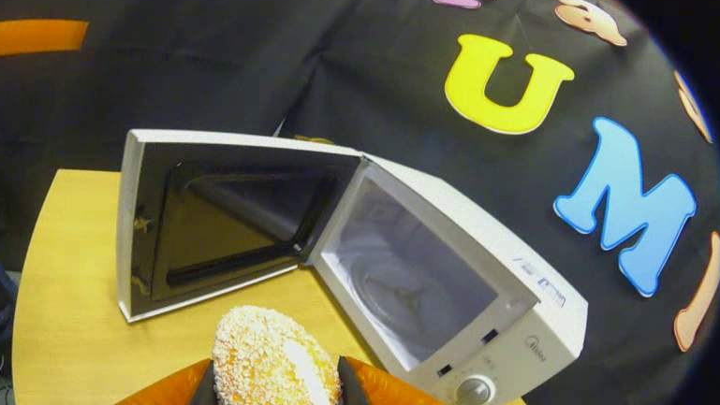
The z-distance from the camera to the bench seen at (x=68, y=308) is 19.7 cm.
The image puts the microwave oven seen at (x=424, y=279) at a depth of 52.5 cm.
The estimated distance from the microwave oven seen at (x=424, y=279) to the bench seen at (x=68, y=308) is 54.9 cm.
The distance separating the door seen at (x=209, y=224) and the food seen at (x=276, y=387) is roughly 22.1 cm.
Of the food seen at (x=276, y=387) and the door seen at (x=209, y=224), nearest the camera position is the food.
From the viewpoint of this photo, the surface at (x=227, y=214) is 28.8 cm away.
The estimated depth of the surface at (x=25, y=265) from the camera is 19.4 cm.
